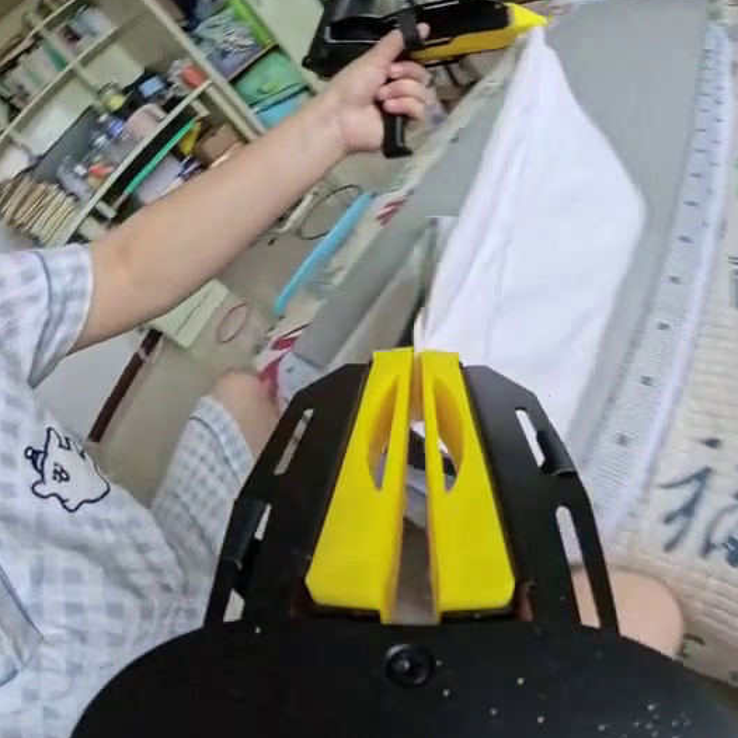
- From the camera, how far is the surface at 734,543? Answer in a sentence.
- Its depth is about 20.4 centimeters.
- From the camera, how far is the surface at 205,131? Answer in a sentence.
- Its depth is about 208.4 centimeters.
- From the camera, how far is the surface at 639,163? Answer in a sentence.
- Its depth is about 43.1 centimeters.
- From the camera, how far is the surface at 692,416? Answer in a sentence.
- Its depth is about 27.6 centimeters.
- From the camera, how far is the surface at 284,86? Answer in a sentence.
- Its depth is about 204.1 centimeters.
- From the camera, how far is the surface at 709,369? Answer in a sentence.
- Its depth is about 28.2 centimeters.
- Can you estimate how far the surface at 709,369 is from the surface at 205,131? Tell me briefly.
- approx 266.6 centimeters
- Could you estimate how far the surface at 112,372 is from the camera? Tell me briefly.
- 252.6 centimeters or so.
